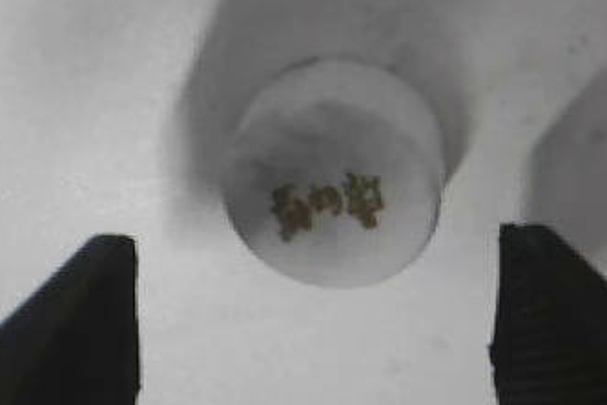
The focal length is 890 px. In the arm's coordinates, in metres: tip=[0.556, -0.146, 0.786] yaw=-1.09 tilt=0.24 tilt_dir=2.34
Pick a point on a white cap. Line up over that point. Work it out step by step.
White cap: pixel (334, 174)
Where the gripper would land: (329, 264)
Error right in the image ≈ 0.003 m
Error up in the image ≈ 0.022 m
Image right, in the arm's axes = (cos(yaw), sin(yaw)) = (cos(-1.09), sin(-1.09)) = (0.462, -0.887)
Image up, in the arm's axes = (-sin(yaw), cos(yaw)) = (0.887, 0.462)
Move = error right × image right + error up × image up = 0.003 × (0.462, -0.887) + 0.022 × (0.887, 0.462) = (0.021, 0.008) m
New position = tip + move = (0.556, -0.146) + (0.021, 0.008) = (0.577, -0.138) m
Distance to move = √(0.021² + 0.008²) = 0.022 m
Lined up already (within 0.02 m)? 0.022 ≥ 0.02, so no
